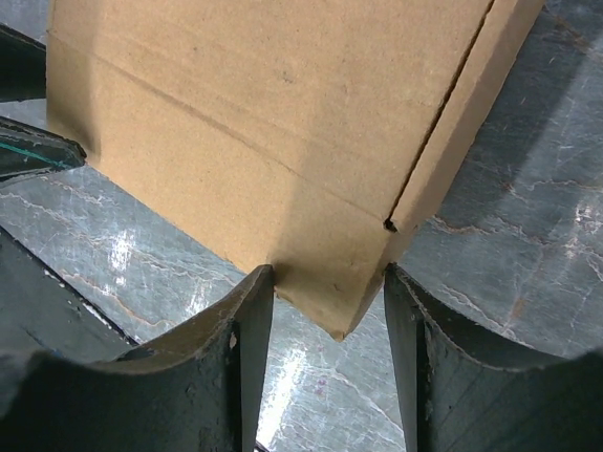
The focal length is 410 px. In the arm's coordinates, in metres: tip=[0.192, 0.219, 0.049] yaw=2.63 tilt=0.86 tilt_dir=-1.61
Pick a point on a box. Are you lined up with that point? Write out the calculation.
Box: pixel (295, 116)
Spot straight below the gripper: (327, 275)
Error right in the image ~ -0.003 m
Error up in the image ~ 0.054 m
Image right, in the arm's axes = (cos(yaw), sin(yaw)) = (cos(2.63), sin(2.63)) = (-0.872, 0.490)
Image up, in the arm's axes = (-sin(yaw), cos(yaw)) = (-0.490, -0.872)
Move = error right * image right + error up * image up = -0.003 * (-0.872, 0.490) + 0.054 * (-0.490, -0.872) = (-0.024, -0.049) m
New position = tip + move = (0.192, 0.219) + (-0.024, -0.049) = (0.168, 0.170) m
Distance to move = sqrt((-0.024)**2 + (-0.049)**2) = 0.055 m
Lined up (within 0.02 m)? 0.055 >= 0.02, so no
